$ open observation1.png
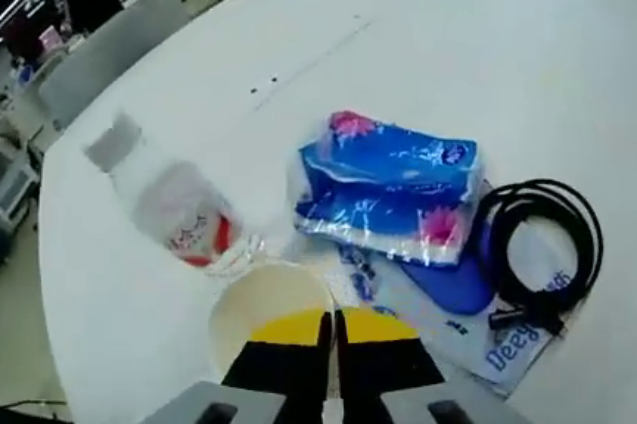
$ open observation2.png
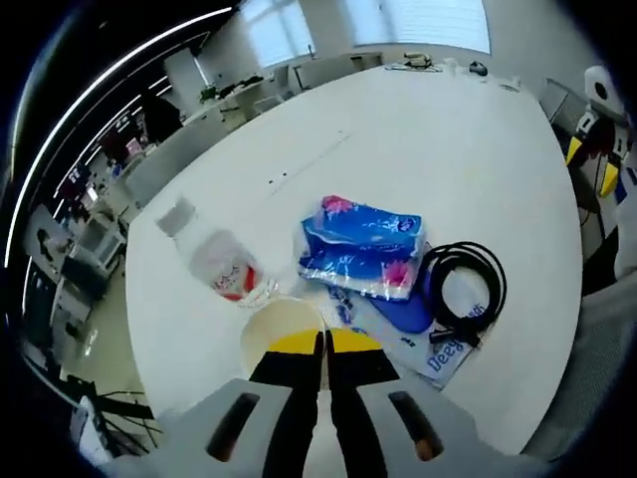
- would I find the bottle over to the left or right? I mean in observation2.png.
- Left
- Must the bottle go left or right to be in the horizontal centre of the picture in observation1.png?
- Right
